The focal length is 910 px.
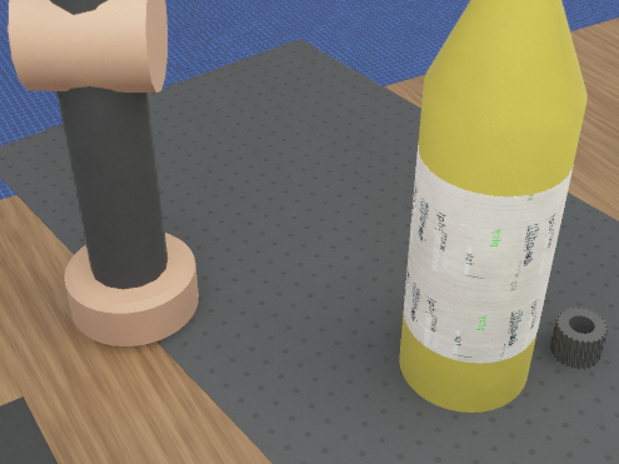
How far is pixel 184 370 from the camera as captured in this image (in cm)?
53.6

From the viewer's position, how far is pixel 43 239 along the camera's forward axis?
0.63m

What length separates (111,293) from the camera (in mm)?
536

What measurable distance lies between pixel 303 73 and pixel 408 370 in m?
0.38

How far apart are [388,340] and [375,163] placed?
0.633 ft

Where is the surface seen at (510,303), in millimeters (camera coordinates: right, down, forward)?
(102, 36, 460)

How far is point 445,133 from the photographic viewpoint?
411mm

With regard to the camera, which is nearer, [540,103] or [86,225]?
[540,103]

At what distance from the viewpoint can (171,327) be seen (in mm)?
550

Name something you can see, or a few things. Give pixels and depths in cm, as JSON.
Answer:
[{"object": "gear", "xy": [578, 338], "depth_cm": 52.4}]

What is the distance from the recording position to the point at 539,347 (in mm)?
549

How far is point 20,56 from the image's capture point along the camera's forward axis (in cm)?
43.7

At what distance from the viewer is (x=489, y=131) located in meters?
0.40

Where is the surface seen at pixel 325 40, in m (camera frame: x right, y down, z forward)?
(0.049, -0.573, 2.718)

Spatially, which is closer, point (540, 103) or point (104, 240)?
point (540, 103)

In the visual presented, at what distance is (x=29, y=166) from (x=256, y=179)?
17.5cm

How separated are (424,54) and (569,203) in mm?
2055
